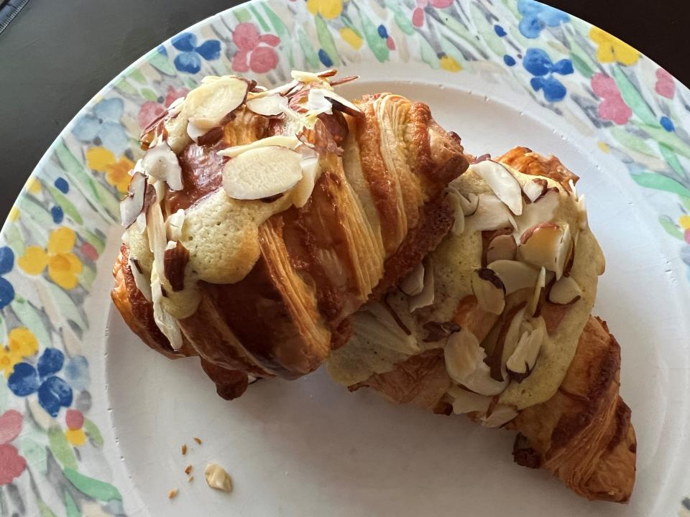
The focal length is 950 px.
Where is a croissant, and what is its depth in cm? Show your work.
Location: (275, 220)
Endpoints: (126, 320), (430, 119)
Size in pixels = sqrt((430 - 126)**2 + (320 - 119)**2) = 364 px
Real size ~ 12.0 cm
Distance from the camera = focal length * real size / size in pixels = 950 * 12.0 / 364 = 31.3 cm
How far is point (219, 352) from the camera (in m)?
0.317
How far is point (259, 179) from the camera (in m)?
0.300
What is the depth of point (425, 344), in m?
0.359
